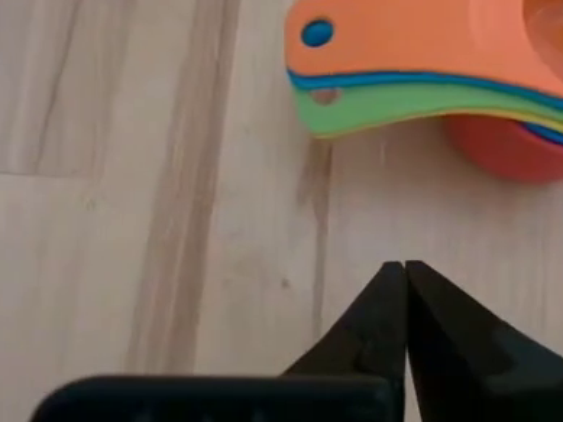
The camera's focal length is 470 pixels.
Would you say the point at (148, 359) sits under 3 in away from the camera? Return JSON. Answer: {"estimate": false}
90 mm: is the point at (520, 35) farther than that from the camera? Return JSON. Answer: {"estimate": true}
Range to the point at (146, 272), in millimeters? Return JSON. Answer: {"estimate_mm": 195}
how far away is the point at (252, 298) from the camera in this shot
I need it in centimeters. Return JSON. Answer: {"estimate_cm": 19.0}
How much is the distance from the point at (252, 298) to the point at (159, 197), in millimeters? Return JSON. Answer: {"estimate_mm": 56}
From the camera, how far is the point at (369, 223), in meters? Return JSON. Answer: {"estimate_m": 0.194}
